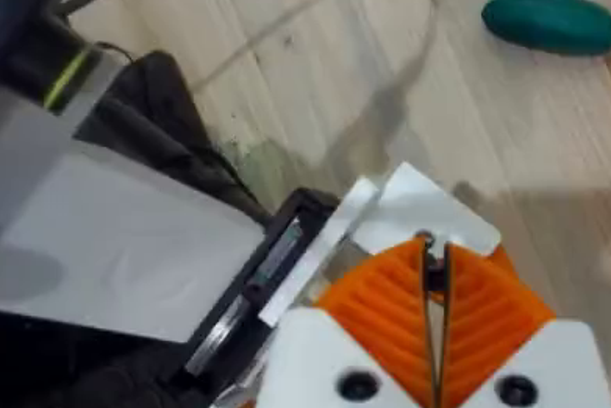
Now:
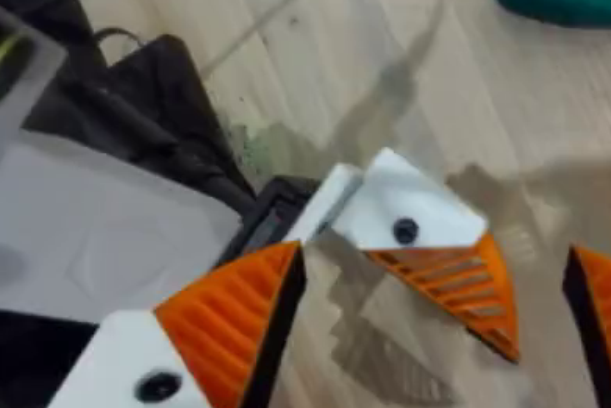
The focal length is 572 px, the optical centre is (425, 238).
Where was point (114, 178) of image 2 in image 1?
[152, 183]
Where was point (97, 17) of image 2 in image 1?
[85, 33]
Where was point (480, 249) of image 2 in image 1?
[495, 259]
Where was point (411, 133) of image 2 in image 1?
[402, 152]
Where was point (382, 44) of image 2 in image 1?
[374, 66]
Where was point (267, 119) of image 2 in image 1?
[260, 136]
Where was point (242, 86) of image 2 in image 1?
[234, 104]
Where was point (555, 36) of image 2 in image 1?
[541, 62]
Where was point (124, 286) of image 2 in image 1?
[150, 291]
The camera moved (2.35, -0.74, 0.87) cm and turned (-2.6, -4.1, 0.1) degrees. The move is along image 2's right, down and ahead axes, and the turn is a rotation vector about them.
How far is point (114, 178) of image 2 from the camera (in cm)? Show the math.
Match in image 1: (152, 183)
Lens distortion: small
Without the rotation = (152, 183) rotated by (2.6, 4.1, -0.1) degrees = (199, 159)
Parallax in x = 199 - 114 = 85 px
Pixels from centre = 199 - 425 = -226 px
Depth = (focal length * move right - pixels from centre * move ahead) / parallax = (572 * 2.35 - (-226) * 0.87) / 85 = (1344.2 - (-196.62)) / 85 = 1540.82 / 85 = 18.1 cm
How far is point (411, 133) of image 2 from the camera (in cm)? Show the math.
Match in image 1: (402, 152)
Lens distortion: small
Without the rotation = (402, 152) rotated by (2.6, 4.1, -0.1) degrees = (443, 125)
Parallax in x = 443 - 411 = 32 px
Pixels from centre = 443 - 425 = 18 px
Depth = (focal length * move right - pixels from centre * move ahead) / parallax = (572 * 2.35 - 18 * 0.87) / 32 = (1344.2 - 15.66) / 32 = 1328.54 / 32 = 41.5 cm
